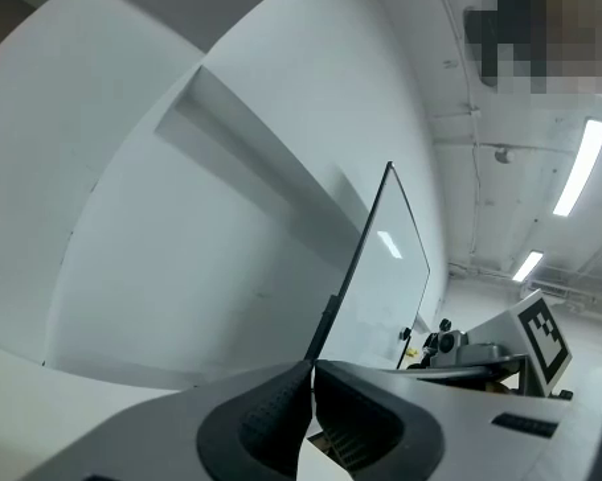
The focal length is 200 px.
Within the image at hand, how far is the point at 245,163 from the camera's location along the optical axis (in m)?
0.626

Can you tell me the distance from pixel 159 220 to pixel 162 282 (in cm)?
17.0

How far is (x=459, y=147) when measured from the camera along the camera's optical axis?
1.605 metres

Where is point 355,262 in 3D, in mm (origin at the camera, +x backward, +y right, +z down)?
(-592, 165, 65)

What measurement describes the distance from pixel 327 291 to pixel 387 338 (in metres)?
0.398

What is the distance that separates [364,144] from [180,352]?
42.32 inches

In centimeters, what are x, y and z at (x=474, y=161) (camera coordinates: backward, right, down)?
(-163.6, 178.1, -88.6)

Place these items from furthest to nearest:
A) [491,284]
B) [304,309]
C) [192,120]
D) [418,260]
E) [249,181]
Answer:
[491,284] > [418,260] > [304,309] > [249,181] > [192,120]

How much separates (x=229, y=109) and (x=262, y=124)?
0.100 meters

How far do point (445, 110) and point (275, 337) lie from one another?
84.94 inches

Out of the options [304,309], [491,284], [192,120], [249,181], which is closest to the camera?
[192,120]

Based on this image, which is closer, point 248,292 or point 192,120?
point 192,120

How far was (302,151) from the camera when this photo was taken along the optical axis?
59.6 cm

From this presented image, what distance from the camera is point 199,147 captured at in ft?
1.727

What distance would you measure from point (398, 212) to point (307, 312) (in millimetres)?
612

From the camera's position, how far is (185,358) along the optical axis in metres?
0.539

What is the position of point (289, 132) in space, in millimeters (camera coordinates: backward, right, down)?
(-555, -36, -314)

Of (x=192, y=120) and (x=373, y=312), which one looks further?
(x=373, y=312)

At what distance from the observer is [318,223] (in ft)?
2.874

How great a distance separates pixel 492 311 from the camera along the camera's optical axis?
311.2 cm

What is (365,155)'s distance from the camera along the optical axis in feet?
2.810

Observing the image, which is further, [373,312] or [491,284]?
[491,284]

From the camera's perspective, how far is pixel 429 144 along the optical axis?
169.4cm
